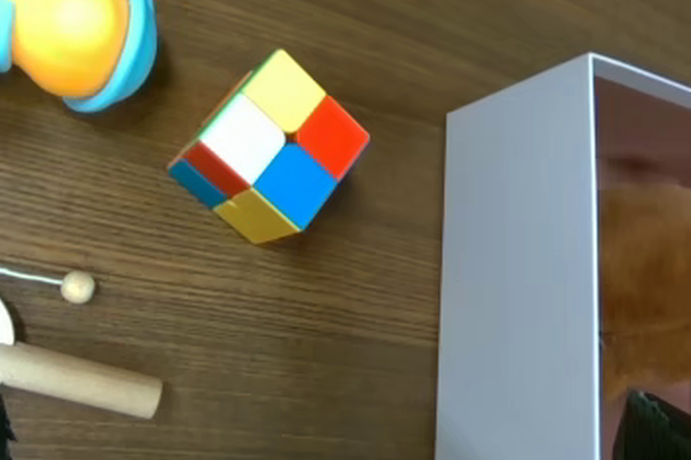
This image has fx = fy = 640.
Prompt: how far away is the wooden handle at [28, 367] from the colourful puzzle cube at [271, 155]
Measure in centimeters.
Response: Around 11.0 centimeters, point to point.

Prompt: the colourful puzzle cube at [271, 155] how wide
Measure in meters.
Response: I'd estimate 0.051 meters.

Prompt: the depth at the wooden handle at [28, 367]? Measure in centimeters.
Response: Somewhere near 21.5 centimeters.

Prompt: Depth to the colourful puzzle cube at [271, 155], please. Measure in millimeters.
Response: About 229 millimeters.

